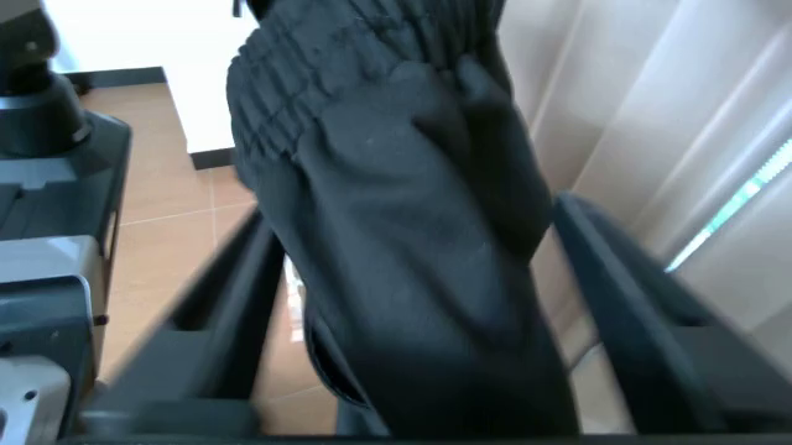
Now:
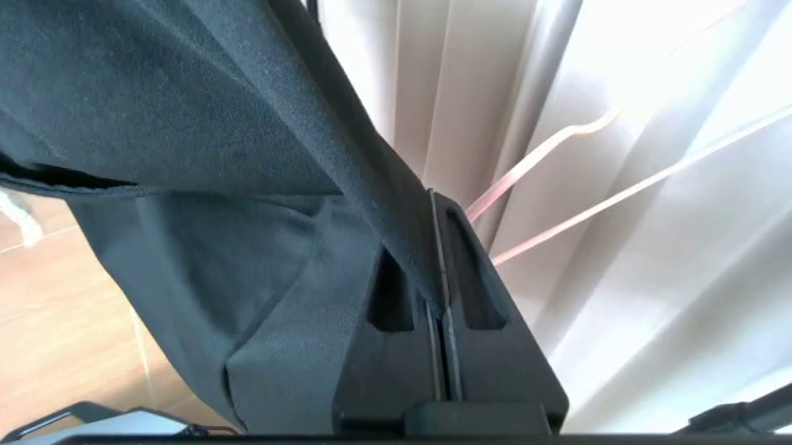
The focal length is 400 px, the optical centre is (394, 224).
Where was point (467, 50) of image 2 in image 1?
[622, 150]
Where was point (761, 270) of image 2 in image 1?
out of view
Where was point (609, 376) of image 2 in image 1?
out of view
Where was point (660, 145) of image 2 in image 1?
out of view
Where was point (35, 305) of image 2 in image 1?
[137, 282]
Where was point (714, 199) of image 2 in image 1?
out of view
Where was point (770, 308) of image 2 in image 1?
out of view
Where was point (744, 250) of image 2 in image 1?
out of view
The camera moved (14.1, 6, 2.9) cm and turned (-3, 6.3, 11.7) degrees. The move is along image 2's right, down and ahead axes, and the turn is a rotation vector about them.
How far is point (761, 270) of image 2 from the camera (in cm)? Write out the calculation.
Match in image 1: out of view, so can't triangulate
Depth ~ 41.7 cm
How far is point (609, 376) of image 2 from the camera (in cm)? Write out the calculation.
Match in image 1: out of view, so can't triangulate
Depth ~ 73.6 cm
